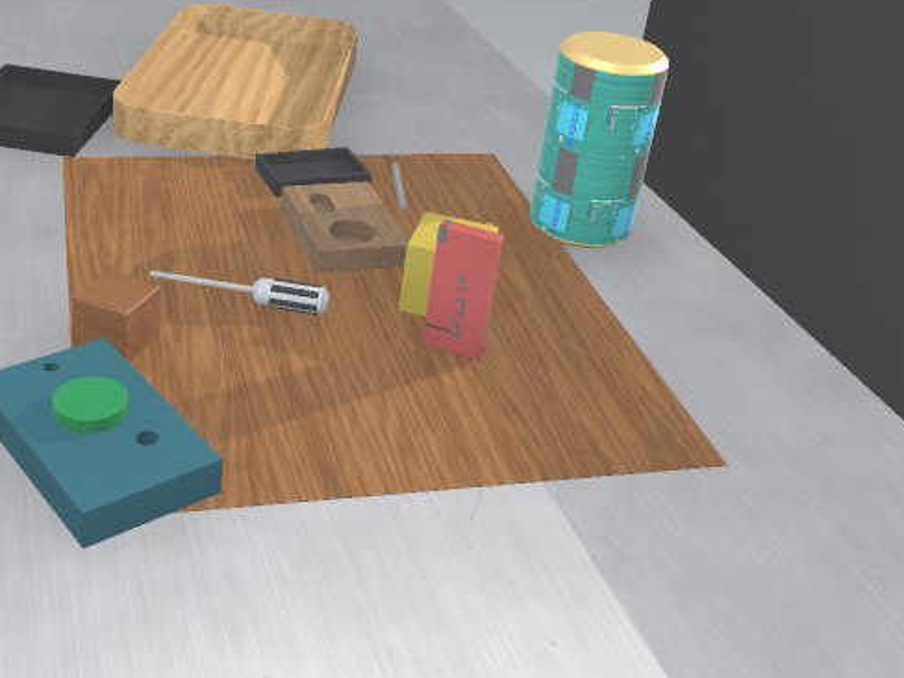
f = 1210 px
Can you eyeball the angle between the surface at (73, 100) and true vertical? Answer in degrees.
89
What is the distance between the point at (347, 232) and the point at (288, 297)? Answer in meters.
0.09
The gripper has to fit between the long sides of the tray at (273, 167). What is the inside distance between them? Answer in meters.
0.04
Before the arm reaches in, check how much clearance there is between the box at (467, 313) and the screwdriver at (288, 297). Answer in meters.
0.06
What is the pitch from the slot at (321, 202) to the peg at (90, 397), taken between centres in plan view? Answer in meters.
0.25
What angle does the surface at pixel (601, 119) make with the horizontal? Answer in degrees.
90
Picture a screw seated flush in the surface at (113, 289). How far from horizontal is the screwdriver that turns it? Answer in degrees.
90
